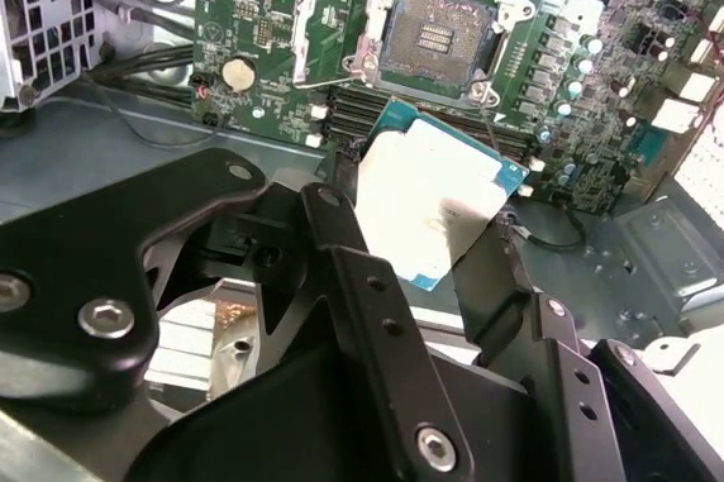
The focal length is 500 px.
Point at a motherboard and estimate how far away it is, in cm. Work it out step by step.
Pixel: (567, 48)
Edges: (194, 74), (722, 74)
Apparent span = 722 − 194 = 528 px
True span ≈ 31.4 cm
Distance = focal length × true span ÷ apparent span = 500 × 31.4 ÷ 528 = 29.7 cm
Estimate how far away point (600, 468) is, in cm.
7.4
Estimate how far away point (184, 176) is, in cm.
9.6
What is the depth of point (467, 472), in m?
0.064
